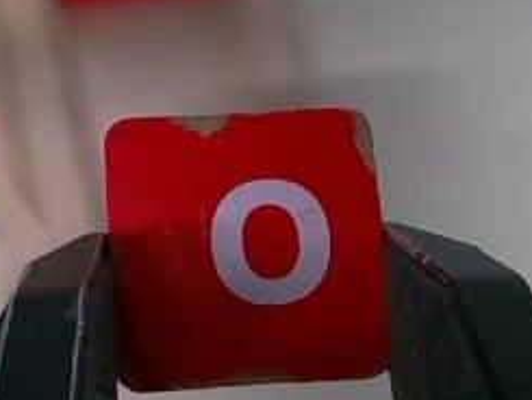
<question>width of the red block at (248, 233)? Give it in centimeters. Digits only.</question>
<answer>3.0</answer>
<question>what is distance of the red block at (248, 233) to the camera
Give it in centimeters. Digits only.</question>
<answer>9.6</answer>
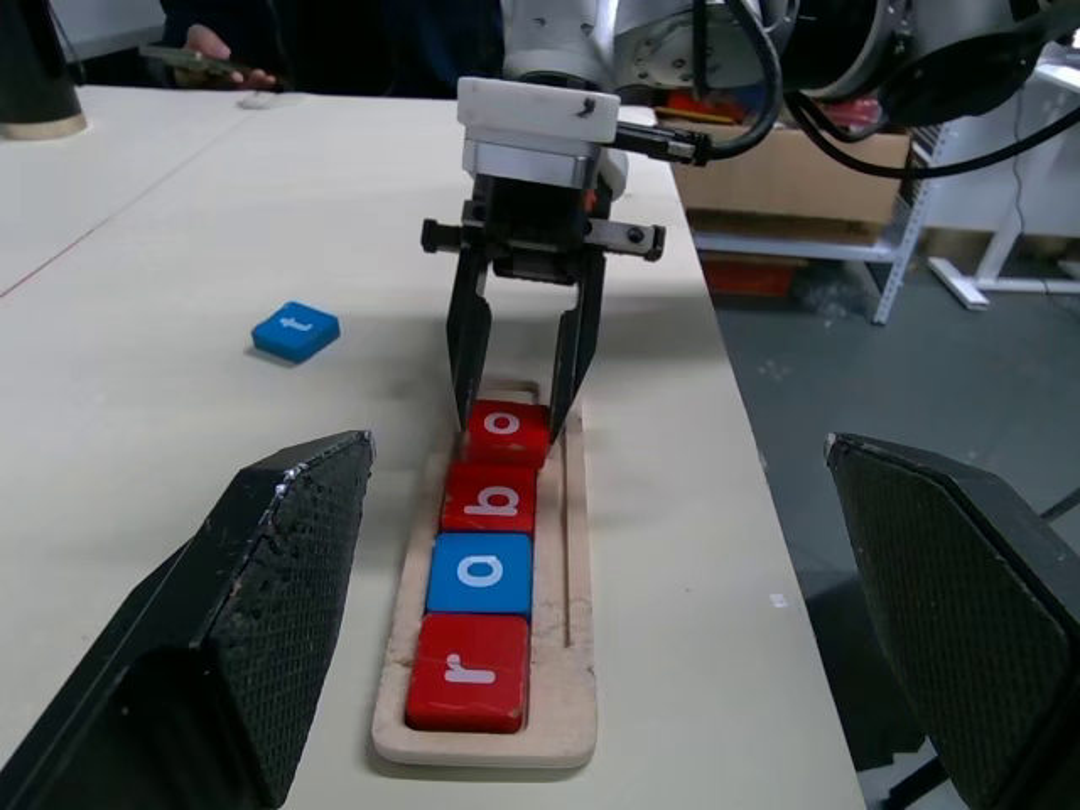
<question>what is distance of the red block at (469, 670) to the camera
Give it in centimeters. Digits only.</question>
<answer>18.3</answer>
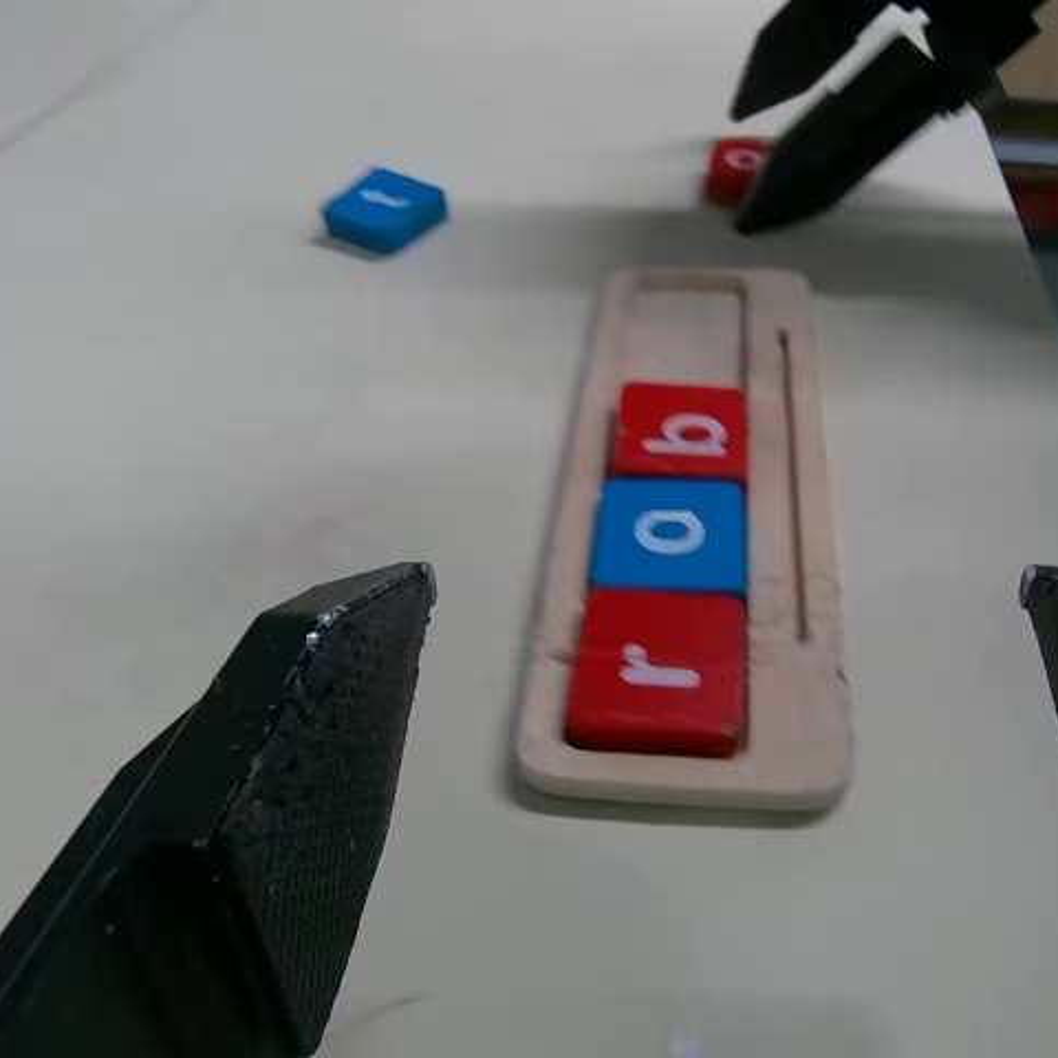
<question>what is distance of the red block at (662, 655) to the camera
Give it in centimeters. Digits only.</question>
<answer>16.2</answer>
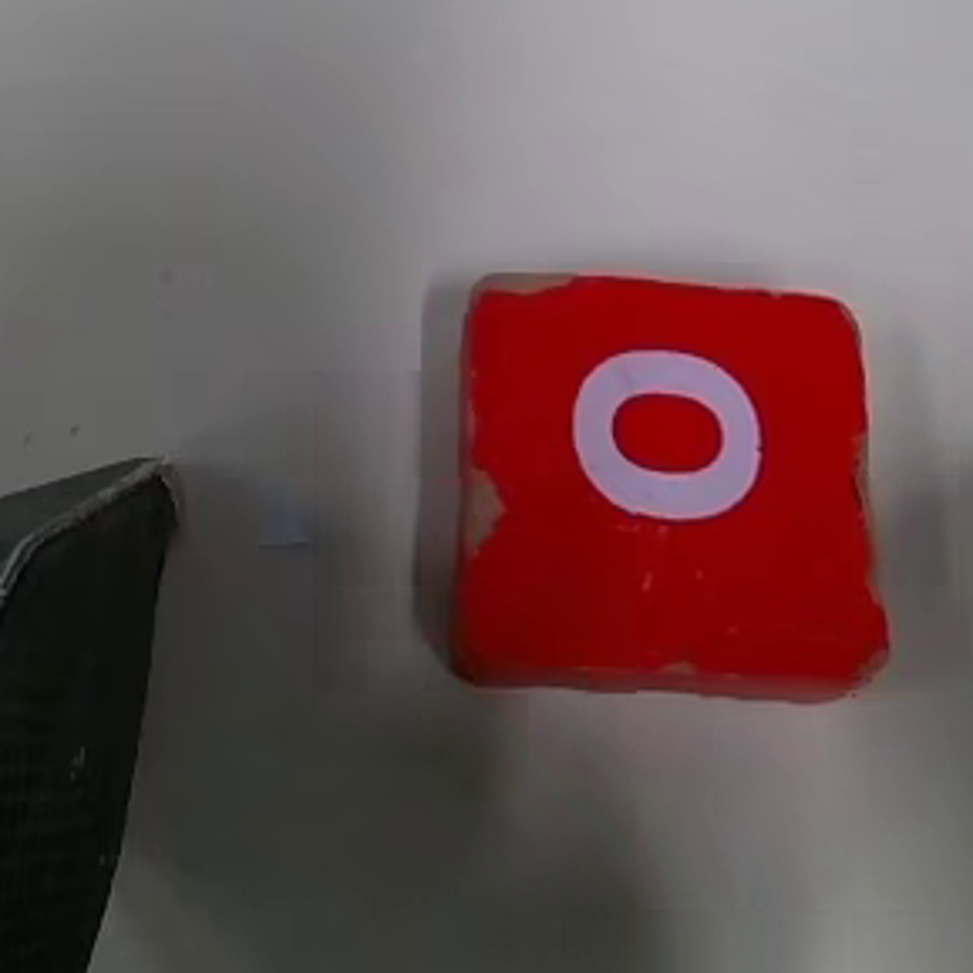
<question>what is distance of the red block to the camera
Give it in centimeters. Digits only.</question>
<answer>9.8</answer>
